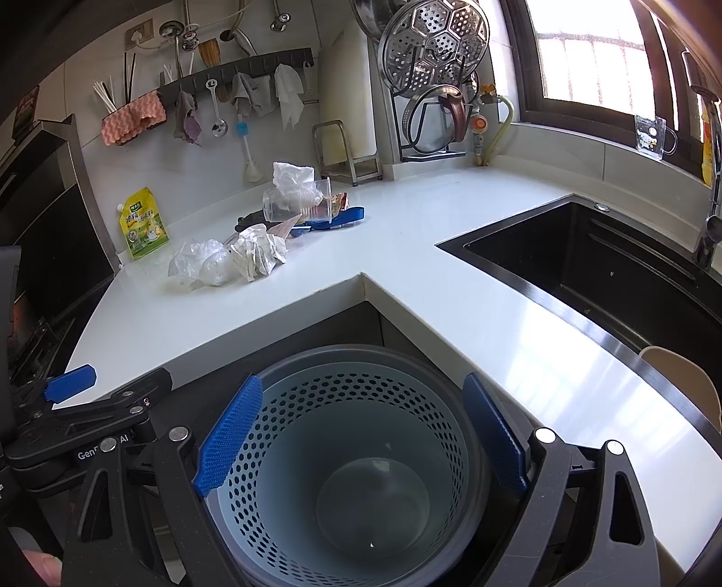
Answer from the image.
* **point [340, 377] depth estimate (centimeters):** 32
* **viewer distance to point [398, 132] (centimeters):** 55
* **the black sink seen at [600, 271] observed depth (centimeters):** 41
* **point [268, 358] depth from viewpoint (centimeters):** 29
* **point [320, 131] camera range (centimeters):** 66
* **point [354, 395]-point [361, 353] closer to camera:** point [361, 353]
